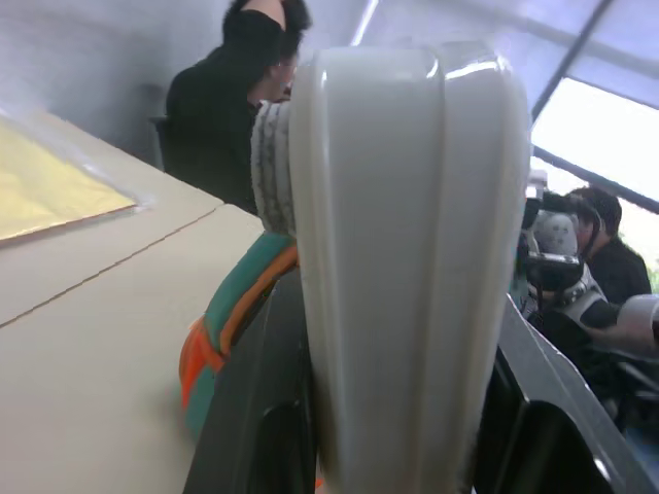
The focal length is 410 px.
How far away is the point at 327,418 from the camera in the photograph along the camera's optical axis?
62 mm

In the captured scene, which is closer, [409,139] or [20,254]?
[409,139]

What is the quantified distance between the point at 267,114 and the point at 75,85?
0.981 m

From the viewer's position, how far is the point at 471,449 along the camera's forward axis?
6.2cm

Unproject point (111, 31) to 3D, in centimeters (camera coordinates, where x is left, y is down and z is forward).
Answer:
(45.9, -45.9, 84.5)

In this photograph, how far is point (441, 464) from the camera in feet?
0.203

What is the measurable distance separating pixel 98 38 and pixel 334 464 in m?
1.022

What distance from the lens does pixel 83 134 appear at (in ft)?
2.102

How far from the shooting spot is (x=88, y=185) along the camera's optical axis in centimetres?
52.7

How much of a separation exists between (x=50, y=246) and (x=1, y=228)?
0.045 metres

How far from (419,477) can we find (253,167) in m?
0.055

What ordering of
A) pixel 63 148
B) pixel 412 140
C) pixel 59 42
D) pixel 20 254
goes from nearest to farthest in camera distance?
1. pixel 412 140
2. pixel 20 254
3. pixel 63 148
4. pixel 59 42

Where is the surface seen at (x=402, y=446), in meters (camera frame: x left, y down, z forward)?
(-0.011, 0.030, 0.061)

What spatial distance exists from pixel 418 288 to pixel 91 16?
3.349 feet

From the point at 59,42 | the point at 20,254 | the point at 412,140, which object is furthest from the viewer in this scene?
the point at 59,42

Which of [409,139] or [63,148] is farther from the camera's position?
[63,148]

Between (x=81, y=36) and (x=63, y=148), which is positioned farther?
(x=81, y=36)

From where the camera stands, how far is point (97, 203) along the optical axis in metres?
0.507

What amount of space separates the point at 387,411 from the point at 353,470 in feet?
0.038

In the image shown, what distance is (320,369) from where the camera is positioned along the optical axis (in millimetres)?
60

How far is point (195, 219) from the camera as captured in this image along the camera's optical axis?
591 mm

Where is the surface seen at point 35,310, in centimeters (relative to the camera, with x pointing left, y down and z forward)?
(24.8, 5.2, 33.8)

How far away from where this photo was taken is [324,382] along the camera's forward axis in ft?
0.198
